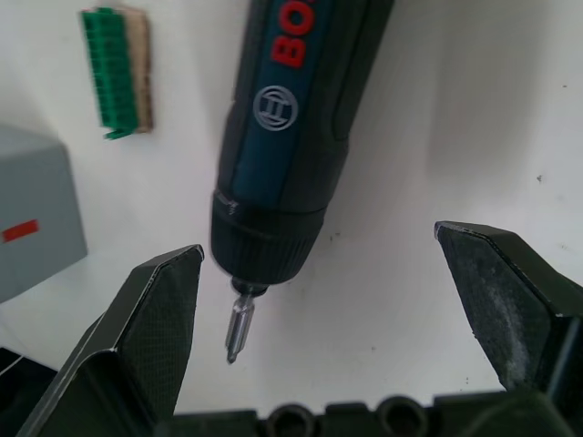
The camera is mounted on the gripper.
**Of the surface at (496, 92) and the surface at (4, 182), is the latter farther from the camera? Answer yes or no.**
yes

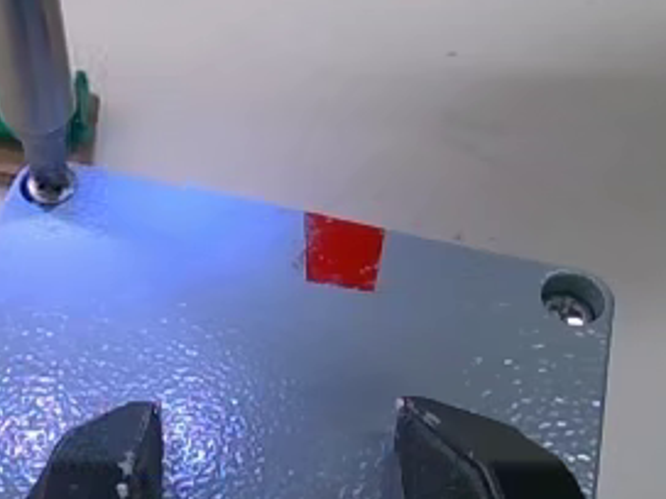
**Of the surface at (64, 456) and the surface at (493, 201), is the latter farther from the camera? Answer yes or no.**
yes

